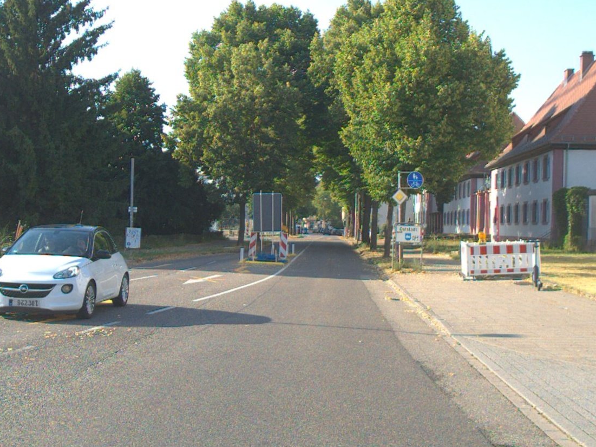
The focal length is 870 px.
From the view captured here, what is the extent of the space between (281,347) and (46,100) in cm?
3468

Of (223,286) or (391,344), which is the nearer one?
(391,344)

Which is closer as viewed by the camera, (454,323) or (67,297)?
(67,297)

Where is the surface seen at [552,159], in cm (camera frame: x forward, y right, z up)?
(6215, 1747, 421)

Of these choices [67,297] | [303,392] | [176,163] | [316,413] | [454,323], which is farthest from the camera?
[176,163]

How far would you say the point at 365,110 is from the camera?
109 feet

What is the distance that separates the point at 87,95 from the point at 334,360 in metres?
37.2

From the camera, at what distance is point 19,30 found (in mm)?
41557

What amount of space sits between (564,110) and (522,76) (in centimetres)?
3501

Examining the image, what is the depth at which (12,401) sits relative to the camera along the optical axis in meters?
7.23

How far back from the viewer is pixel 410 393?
8.78 metres

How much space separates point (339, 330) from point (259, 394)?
5.57 metres

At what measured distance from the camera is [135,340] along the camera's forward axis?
1160 centimetres

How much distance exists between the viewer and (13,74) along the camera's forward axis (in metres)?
43.0

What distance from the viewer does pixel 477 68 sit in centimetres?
3207

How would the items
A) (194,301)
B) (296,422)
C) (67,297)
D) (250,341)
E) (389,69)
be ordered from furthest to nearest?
(389,69)
(194,301)
(67,297)
(250,341)
(296,422)

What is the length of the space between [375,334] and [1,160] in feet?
115

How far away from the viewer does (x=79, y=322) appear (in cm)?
1343

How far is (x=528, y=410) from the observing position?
814cm

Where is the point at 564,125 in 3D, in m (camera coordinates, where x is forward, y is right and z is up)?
(62.05, 18.25, 6.42)

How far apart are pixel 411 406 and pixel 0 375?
4.06 metres

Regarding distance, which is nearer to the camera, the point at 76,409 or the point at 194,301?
the point at 76,409

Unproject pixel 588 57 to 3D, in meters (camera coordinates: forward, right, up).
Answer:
(70.77, 22.64, 12.37)
